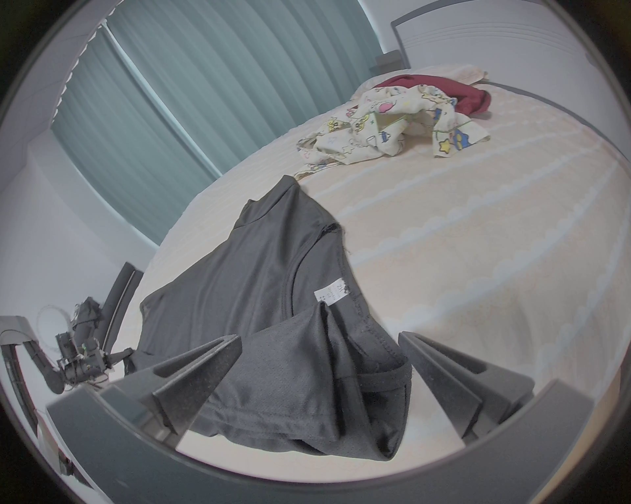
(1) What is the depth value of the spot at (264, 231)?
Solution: It's 28.0 centimetres away.
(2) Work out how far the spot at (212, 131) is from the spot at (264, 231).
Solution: That's roughly 154.9 centimetres.
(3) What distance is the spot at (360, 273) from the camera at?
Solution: That's 16.7 centimetres.
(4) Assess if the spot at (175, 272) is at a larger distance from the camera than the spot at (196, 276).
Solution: Yes.
